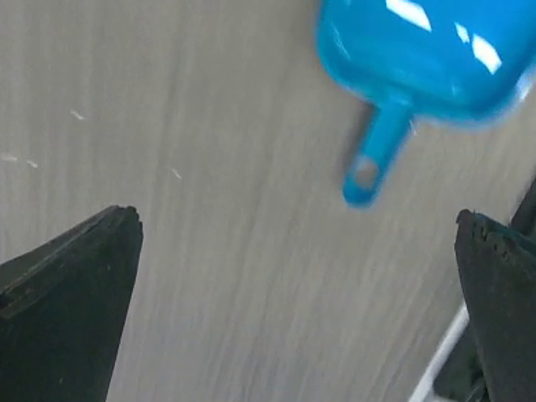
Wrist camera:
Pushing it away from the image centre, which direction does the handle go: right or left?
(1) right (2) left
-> 1
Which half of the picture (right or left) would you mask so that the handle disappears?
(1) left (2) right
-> 2
